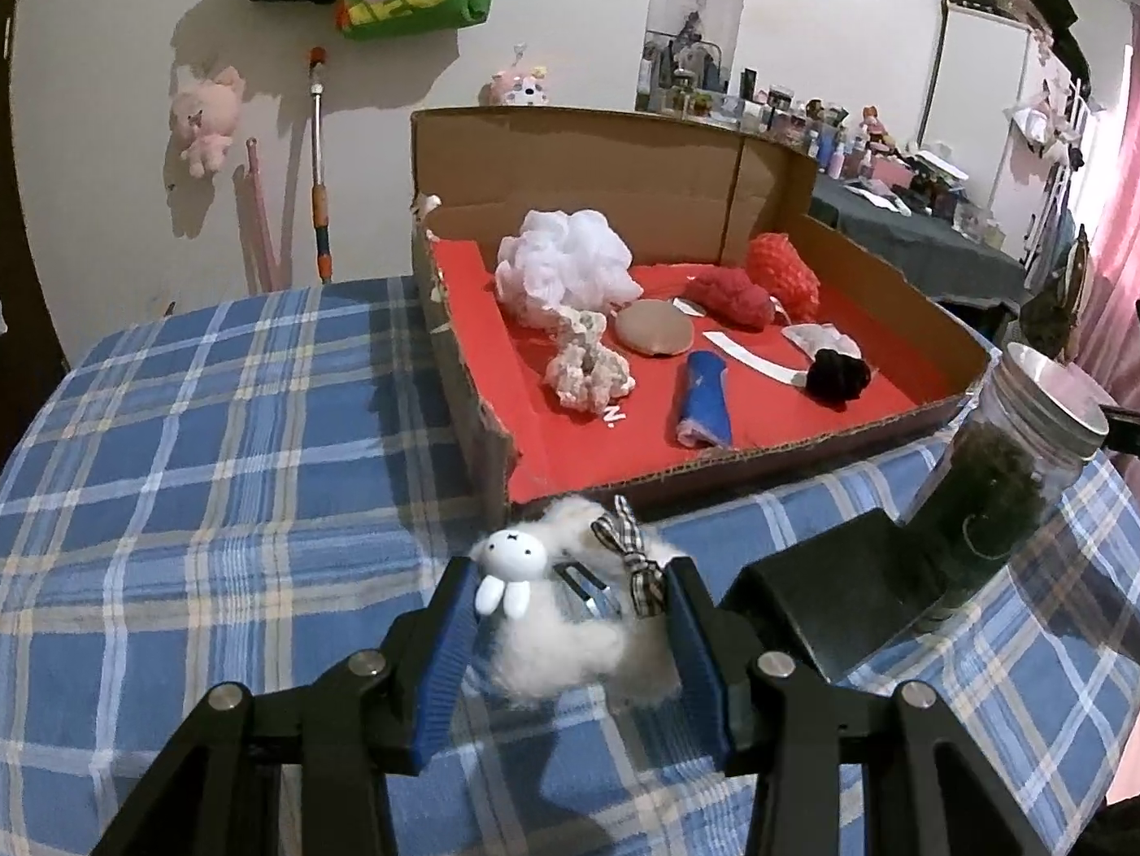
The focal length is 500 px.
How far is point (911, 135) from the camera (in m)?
1.376
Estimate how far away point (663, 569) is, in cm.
11.8
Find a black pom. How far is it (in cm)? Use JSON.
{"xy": [837, 376], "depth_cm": 28.9}
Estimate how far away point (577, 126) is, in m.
0.323
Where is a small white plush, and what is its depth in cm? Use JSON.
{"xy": [511, 556], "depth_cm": 11.4}
